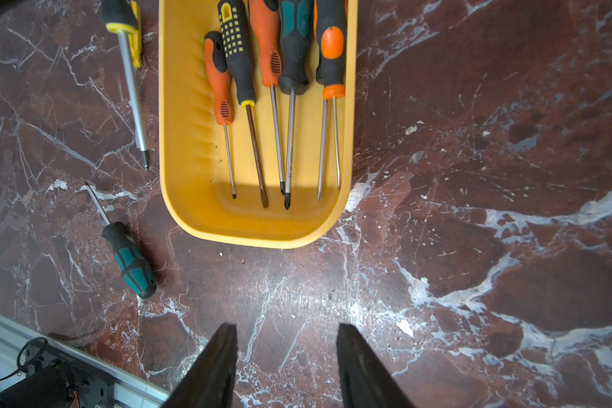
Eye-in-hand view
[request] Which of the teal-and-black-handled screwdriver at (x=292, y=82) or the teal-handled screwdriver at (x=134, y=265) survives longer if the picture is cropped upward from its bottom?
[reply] the teal-and-black-handled screwdriver
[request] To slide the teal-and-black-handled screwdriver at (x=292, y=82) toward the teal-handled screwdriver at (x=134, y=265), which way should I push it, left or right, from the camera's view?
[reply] left
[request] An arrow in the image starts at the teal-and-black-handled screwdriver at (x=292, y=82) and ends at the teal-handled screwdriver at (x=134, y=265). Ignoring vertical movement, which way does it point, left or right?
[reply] left
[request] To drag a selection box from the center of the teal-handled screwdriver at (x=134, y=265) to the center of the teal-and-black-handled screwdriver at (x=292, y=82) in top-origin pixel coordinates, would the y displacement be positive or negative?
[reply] negative
